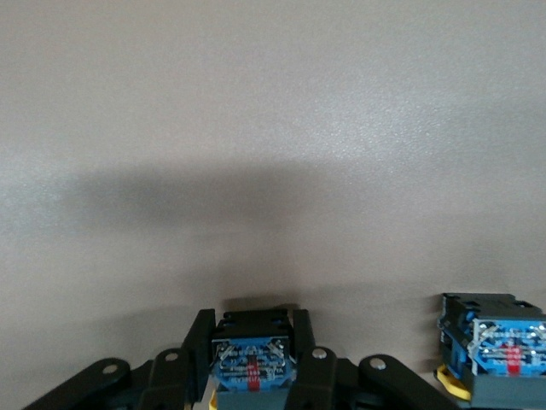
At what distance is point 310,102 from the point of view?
14.7cm

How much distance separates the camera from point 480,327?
5.15 inches

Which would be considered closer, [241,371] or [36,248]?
[241,371]

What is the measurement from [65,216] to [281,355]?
12.0 centimetres

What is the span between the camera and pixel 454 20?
0.460 feet

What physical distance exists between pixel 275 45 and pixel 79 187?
0.112 metres

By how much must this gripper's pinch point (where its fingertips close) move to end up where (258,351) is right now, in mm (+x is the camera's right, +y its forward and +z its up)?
(4, -26, -1)

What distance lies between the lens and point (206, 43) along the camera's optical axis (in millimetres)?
146

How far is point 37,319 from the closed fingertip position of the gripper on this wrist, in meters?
0.108

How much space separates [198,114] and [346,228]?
0.086m

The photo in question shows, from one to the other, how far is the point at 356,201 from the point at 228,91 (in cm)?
7.6

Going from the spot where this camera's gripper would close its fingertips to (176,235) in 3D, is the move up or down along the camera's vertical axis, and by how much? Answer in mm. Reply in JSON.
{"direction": "up", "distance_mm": 46}

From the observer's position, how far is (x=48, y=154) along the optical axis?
0.154 metres

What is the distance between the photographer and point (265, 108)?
0.148m

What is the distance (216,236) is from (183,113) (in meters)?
0.058

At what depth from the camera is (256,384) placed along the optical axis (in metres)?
0.138

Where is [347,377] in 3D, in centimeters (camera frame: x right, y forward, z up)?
(2.4, 10.9, -5.7)

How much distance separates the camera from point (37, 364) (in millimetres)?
167

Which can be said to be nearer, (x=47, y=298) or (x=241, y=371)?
(x=241, y=371)

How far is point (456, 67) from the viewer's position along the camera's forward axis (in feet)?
0.468

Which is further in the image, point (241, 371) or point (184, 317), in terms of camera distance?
point (184, 317)

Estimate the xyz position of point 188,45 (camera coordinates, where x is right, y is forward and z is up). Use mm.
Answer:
(-38, 146, 71)

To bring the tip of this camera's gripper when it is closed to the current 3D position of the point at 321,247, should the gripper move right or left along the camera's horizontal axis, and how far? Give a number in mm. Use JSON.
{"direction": "right", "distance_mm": 32}

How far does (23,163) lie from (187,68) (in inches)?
3.55

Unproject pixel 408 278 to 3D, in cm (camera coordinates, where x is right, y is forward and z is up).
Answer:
(6.2, 15.4, -3.4)
